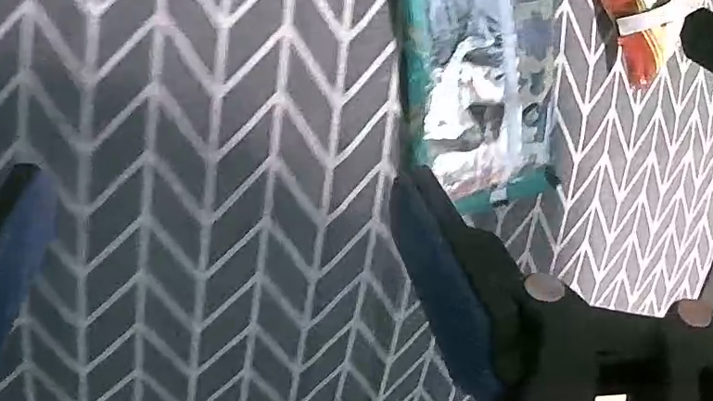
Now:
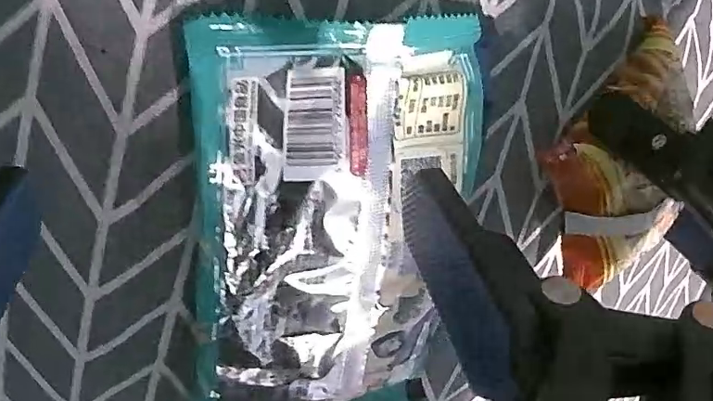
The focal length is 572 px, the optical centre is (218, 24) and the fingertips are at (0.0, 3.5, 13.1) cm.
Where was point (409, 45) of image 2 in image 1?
out of view
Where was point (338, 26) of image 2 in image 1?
out of view
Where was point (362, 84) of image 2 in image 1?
out of view
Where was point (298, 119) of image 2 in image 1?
out of view
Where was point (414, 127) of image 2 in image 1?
out of view
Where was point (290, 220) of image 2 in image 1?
[460, 17]
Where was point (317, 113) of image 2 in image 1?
out of view
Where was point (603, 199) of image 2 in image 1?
out of view
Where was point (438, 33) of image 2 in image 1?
out of view
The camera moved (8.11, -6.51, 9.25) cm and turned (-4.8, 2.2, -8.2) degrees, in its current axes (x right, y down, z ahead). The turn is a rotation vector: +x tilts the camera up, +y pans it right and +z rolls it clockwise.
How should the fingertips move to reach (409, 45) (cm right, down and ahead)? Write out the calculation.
In image 1: out of view, so can't triangulate
Depth by eye ≈ 15.8 cm
Right of the camera ≈ 5.5 cm
Down from the camera ≈ 0.6 cm
Offset = (right, down, depth) − fingertips = (5.5, 0.6, 15.8) − (0.0, 3.5, 13.1) = (5.5, -2.9, 2.7) cm
Between the fingers? no
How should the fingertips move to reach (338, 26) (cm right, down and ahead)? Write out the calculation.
In image 1: out of view, so can't triangulate
Depth by eye ≈ 15.3 cm
Right of the camera = (x − centre x) × depth ÷ focal length = (338 − 218) × 15.3 ÷ 572 = 3.2 cm
Down from the camera = (y − centre y) × depth ÷ focal length = (26 − 24) × 15.3 ÷ 572 = 0.1 cm
Offset = (right, down, depth) − fingertips = (3.2, 0.1, 15.3) − (0.0, 3.5, 13.1) = (3.2, -3.4, 2.2) cm
Between the fingers? no
